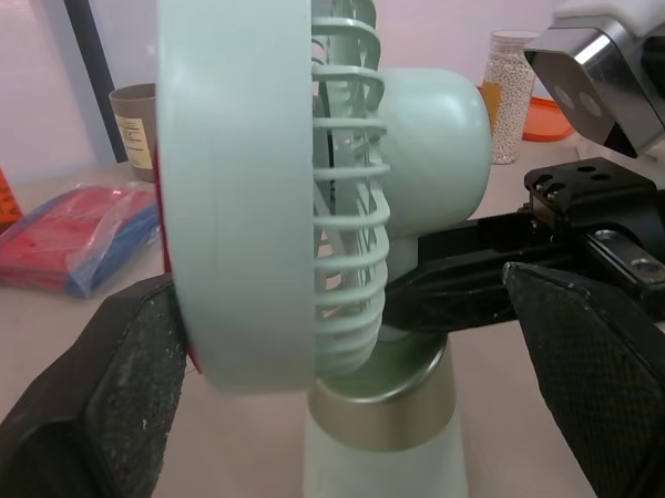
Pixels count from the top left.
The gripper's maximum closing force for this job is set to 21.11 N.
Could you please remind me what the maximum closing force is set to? 21.11 N.
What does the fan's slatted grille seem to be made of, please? Plastic, it seems.
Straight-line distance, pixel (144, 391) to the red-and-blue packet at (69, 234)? approximately 14 in
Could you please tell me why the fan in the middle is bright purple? The fan is actually a pale mint green, not purple.
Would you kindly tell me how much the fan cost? I'm sorry, but I can't tell the fan's price from this photo.
